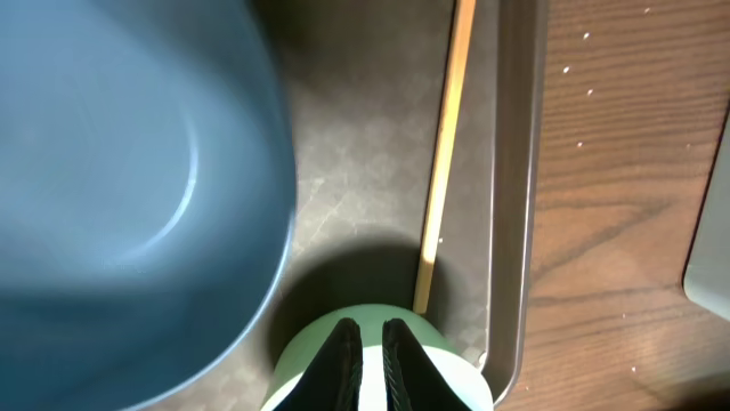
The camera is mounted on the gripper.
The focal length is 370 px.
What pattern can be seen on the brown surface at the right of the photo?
Wood grain
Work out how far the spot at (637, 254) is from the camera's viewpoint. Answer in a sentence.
I'd estimate 0.231 m.
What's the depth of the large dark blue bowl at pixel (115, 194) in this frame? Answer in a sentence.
I'd say 0.156 m.
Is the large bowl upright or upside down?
The large bowl is upright, with its open side facing up.
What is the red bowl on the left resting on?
The bowl on the left is blue, not red, and it rests on a grey tray.
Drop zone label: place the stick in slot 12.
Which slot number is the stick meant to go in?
The stick is meant to go in slot 12.
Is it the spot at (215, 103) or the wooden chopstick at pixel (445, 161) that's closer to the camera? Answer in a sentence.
I'd say the spot at (215, 103).
